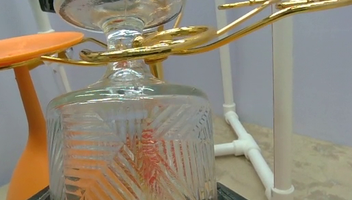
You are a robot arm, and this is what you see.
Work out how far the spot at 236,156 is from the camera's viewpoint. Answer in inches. About 25.9 in.
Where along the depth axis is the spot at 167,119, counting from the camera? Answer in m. It's roughly 0.094 m from the lens.
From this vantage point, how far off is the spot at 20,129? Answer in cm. Depth: 70.3 cm.
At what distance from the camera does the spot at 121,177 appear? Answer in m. That's 0.088 m.
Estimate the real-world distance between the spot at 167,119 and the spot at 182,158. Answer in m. 0.013 m
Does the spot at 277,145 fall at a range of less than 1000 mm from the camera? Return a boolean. True
